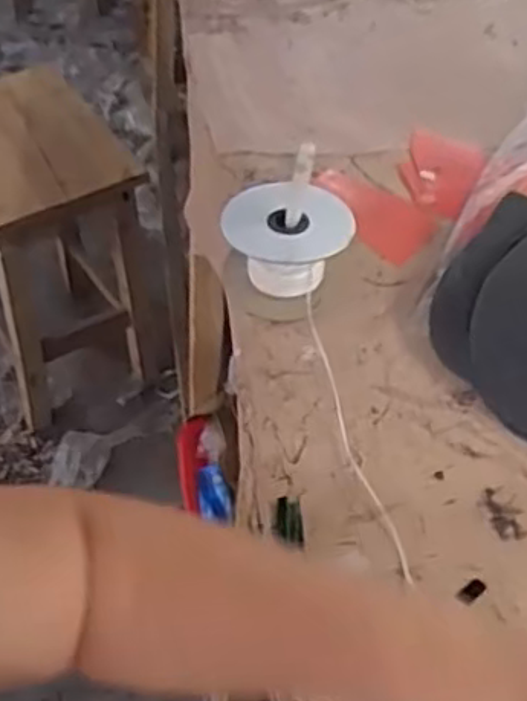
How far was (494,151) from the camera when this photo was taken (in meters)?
0.769

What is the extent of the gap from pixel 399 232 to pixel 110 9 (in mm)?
1874

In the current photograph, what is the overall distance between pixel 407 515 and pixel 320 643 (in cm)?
17.8

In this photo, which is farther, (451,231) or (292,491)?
(451,231)

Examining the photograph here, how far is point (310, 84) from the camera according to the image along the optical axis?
0.835 meters

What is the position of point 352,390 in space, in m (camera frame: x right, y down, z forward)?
(0.060, 0.027, 0.601)

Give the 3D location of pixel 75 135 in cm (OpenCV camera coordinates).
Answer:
(-26.5, -30.2, 129.4)

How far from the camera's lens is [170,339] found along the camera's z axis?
1.516 m

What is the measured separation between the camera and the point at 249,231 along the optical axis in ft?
2.066

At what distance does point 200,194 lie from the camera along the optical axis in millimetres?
780

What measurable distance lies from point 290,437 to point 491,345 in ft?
0.498

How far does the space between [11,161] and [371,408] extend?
79.3cm

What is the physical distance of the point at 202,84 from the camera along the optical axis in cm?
84.5

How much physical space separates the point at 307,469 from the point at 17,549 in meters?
0.237

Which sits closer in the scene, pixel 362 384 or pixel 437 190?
pixel 362 384

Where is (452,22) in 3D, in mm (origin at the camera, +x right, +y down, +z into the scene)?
(188, -323, 918)

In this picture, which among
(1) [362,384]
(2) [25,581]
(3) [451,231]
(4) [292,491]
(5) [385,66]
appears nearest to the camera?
(2) [25,581]

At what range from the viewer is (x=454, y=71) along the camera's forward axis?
845mm

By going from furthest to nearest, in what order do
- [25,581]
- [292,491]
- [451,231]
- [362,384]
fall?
[451,231] > [362,384] > [292,491] > [25,581]

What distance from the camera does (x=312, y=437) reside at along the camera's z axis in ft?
1.890

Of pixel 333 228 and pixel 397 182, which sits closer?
pixel 333 228

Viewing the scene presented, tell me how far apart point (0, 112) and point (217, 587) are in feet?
3.466

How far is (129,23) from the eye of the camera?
224.4 centimetres
